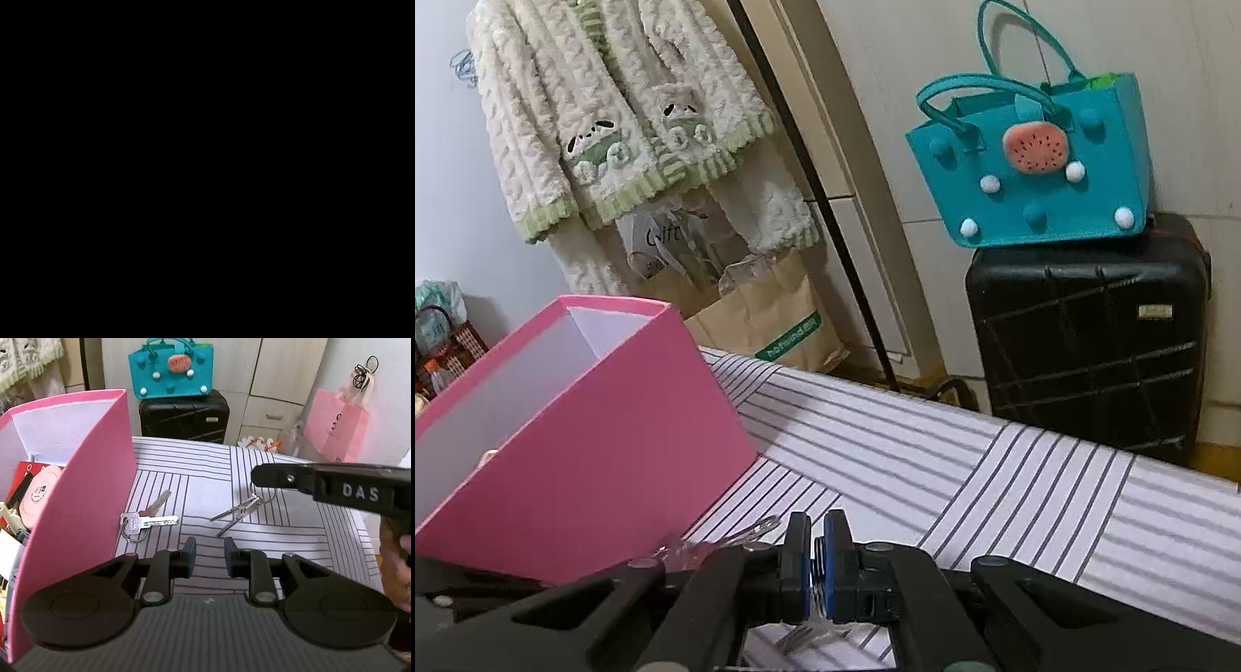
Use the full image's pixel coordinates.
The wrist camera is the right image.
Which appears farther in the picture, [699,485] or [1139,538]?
[699,485]

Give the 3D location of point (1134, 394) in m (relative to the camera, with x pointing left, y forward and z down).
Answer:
(-0.442, 0.651, 0.069)

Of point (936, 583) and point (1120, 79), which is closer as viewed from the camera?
point (936, 583)

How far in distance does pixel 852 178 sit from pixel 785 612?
1.14 meters

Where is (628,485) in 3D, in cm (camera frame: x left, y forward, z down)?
(10.1, 24.2, 7.4)

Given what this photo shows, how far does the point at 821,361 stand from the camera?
4.106ft

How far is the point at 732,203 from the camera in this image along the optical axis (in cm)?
120.6

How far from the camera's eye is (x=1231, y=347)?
2.373 feet

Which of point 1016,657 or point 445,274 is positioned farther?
point 445,274

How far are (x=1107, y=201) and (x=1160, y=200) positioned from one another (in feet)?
0.64

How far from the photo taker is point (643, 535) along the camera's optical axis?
0.819ft

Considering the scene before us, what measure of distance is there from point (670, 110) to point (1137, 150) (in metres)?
0.85

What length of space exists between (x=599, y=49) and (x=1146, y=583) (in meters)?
1.15

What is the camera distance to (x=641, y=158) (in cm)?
92.9

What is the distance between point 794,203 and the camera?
123.0 cm

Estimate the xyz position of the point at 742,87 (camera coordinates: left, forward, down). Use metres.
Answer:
(0.171, 0.994, -0.525)

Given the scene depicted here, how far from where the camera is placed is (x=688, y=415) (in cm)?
26.7

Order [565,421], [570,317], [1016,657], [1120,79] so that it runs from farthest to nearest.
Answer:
[1120,79], [570,317], [565,421], [1016,657]

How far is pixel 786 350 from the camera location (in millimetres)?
1189

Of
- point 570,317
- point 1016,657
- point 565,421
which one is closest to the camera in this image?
point 1016,657

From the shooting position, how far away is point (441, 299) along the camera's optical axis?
3.694ft

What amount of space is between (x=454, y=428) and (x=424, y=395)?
1.05 metres

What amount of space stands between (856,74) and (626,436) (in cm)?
82.3
